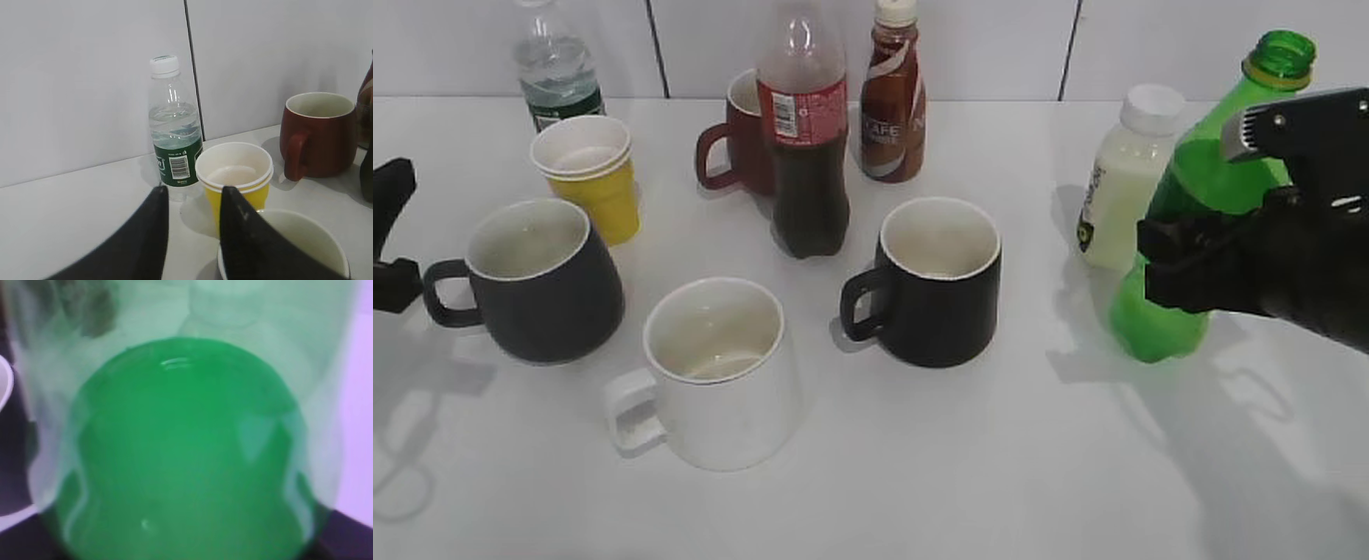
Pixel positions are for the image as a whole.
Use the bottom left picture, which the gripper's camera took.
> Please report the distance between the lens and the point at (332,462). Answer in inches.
about 7.2 inches
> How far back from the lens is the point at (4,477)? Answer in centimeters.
about 14.4 centimeters
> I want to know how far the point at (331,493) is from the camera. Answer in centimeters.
about 17.1 centimeters
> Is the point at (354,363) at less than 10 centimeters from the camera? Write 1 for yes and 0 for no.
0
